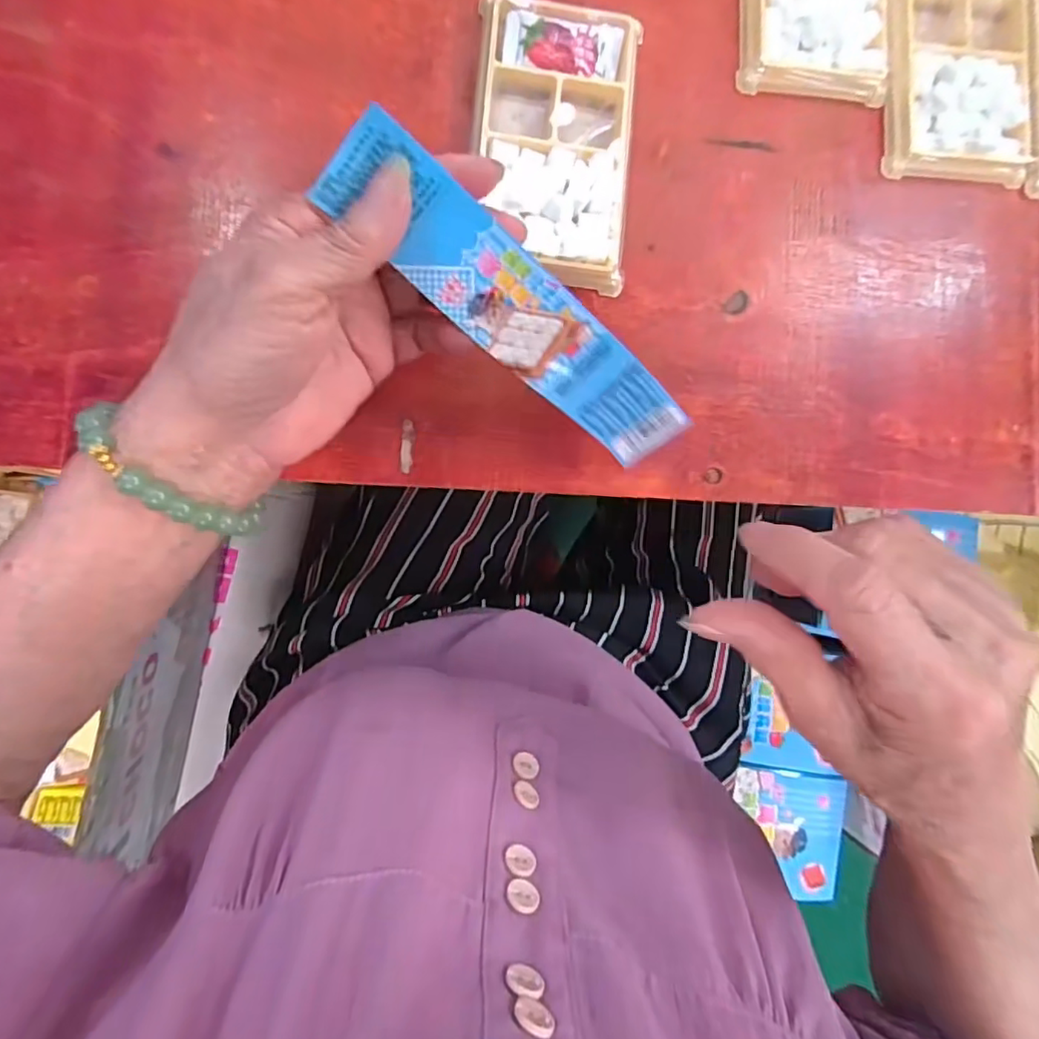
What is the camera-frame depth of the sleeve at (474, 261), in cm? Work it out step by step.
Opposite edges: (338, 148), (657, 450)
Actual size parallel to the image plane ≈ 16.9 cm
Size in the image = √((657 − 338)² + (450 − 148)²) = 439 px
Focal length ≈ 600 px
Depth = focal length × actual size ÷ size in the image = 600 × 16.9 ÷ 439 = 23.1 cm
